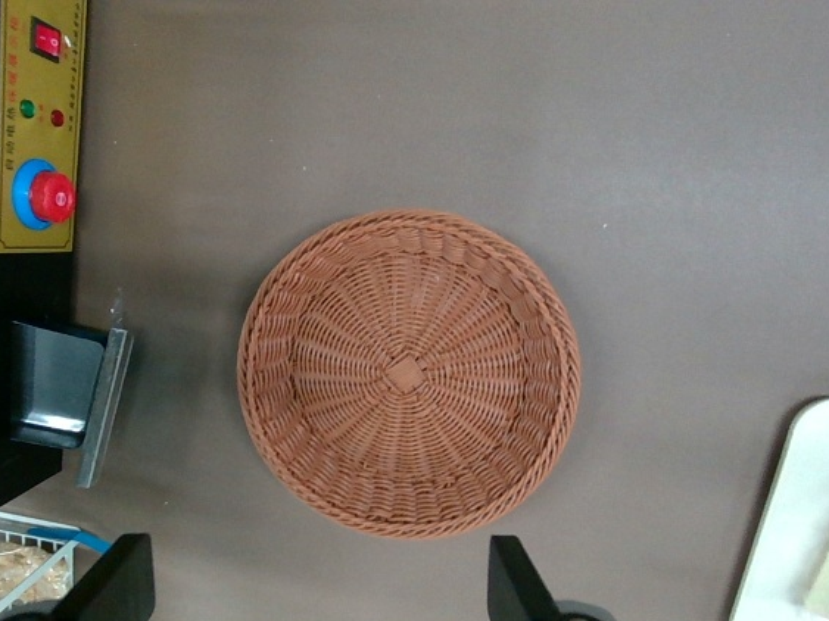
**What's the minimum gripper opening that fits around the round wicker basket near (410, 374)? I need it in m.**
0.289 metres

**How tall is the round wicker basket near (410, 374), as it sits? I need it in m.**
0.058 metres

